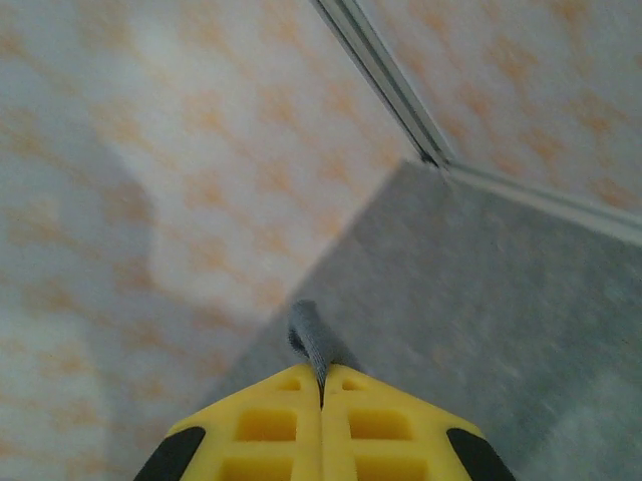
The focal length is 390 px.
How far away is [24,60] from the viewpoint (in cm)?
37.1

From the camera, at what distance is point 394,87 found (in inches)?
21.49

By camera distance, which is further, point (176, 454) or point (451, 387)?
point (451, 387)

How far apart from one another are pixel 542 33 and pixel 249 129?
0.33 m

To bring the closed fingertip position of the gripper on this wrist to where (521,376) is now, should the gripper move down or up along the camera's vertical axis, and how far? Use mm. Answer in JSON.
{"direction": "down", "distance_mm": 97}

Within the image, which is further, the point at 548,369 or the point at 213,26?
the point at 213,26

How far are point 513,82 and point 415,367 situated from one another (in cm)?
32.1

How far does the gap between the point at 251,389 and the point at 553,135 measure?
0.46m

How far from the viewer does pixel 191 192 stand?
1.630ft

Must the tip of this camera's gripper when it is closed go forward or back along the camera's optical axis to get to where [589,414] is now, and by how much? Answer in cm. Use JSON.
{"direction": "forward", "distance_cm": 23.0}

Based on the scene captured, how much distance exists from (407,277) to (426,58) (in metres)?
0.27

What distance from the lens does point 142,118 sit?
1.439 feet

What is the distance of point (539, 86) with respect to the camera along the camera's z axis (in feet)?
1.24

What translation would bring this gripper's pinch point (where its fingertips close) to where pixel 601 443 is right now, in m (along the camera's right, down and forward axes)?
(0.220, 0.129, 0.217)

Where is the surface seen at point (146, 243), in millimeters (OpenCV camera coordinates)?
(-225, 7, 493)

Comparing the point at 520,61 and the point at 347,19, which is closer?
the point at 520,61

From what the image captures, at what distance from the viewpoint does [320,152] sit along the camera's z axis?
1.849 ft

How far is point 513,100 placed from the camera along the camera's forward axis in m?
0.42

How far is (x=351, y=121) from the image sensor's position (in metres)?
0.57

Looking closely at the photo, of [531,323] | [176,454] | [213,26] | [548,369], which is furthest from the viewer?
[213,26]

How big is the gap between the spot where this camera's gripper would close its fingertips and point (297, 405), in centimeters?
2.3

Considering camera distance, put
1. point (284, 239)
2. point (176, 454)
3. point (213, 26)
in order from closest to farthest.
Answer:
point (176, 454) < point (213, 26) < point (284, 239)

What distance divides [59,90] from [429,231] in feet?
1.49

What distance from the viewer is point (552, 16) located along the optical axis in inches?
12.05

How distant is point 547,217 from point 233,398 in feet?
1.48

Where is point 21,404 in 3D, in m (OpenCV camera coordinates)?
(-0.385, 0.212, 0.493)

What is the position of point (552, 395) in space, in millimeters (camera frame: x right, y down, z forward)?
(203, 141, 347)
